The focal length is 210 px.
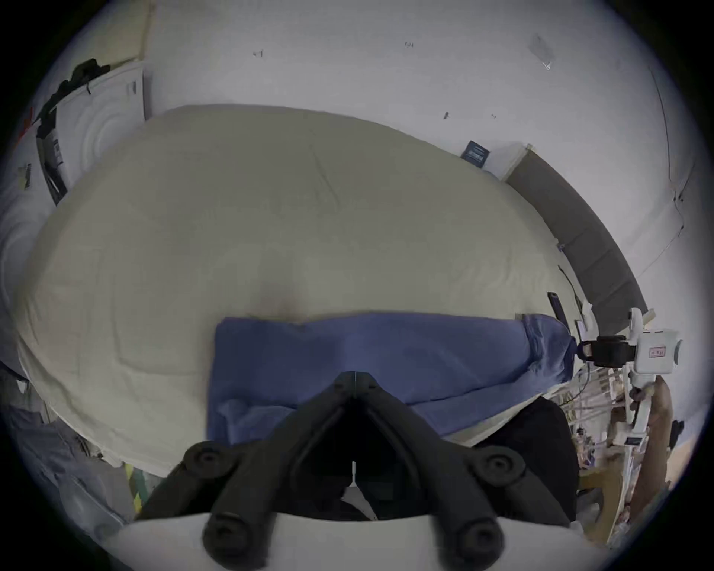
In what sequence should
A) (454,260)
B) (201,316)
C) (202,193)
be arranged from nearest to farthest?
(201,316)
(202,193)
(454,260)

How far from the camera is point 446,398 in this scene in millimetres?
215

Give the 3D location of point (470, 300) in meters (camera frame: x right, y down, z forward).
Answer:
(0.195, 0.024, 0.329)

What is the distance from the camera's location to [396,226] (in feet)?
1.187

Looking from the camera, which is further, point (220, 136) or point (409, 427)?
point (220, 136)

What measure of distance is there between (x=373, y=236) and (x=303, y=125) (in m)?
0.519

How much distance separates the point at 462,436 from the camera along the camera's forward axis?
0.214m

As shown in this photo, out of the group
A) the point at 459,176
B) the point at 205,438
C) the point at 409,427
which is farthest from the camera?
the point at 459,176

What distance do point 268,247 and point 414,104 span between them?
1.073 metres

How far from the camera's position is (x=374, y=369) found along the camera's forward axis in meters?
0.209

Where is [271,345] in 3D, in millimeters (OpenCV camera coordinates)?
(-84, 57, 190)

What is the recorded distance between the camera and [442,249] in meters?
0.373

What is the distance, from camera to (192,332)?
174mm

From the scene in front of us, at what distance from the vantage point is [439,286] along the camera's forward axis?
1.050 ft

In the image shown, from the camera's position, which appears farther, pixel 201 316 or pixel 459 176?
pixel 459 176

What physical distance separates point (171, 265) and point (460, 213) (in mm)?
606

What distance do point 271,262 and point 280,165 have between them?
24.8cm

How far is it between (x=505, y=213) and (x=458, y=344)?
2.172 ft

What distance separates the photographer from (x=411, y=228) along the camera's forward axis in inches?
14.79

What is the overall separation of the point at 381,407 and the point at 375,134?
2.800 ft

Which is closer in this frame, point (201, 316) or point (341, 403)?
point (341, 403)

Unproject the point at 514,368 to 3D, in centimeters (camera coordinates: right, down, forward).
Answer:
(25.5, 13.4, 26.5)

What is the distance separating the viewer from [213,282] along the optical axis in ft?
0.686
